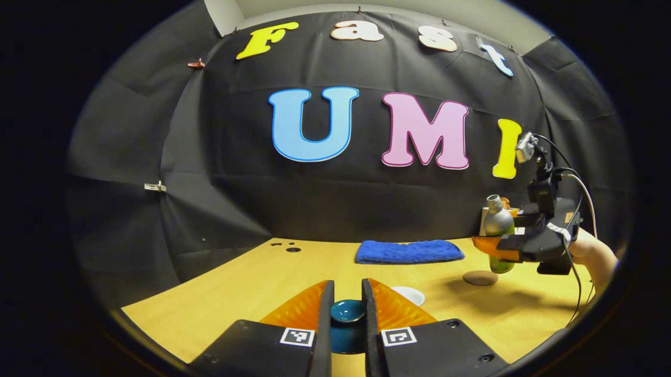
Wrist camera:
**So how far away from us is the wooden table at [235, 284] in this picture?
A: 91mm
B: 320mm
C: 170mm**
B

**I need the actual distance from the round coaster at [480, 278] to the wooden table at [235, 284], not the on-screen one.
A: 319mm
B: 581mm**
B

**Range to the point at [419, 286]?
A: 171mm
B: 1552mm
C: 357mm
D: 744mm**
C

